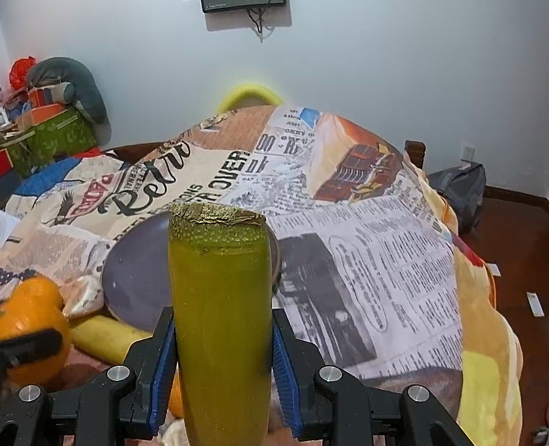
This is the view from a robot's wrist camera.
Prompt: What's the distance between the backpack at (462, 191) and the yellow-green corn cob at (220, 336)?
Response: My estimate is 59 inches.

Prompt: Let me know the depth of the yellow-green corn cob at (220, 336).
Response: About 3 inches.

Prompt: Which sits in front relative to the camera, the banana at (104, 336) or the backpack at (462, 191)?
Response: The banana, I think.

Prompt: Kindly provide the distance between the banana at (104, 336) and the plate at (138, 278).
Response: Just about 4 inches.

